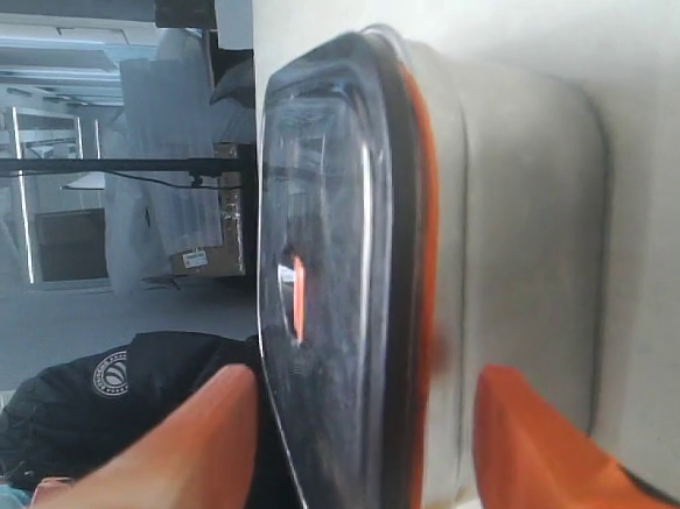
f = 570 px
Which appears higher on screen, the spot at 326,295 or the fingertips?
the spot at 326,295
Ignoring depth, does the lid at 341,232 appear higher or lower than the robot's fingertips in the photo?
higher
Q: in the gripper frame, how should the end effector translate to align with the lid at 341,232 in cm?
left by 0.7 cm, up by 2.7 cm
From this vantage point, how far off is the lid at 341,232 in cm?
around 14.4 cm
